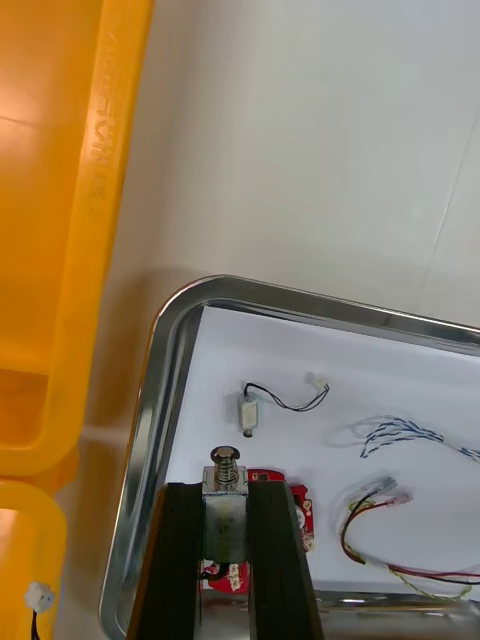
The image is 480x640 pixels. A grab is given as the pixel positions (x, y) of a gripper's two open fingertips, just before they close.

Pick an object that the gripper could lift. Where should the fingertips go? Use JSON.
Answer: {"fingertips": [[221, 398], [273, 416]]}

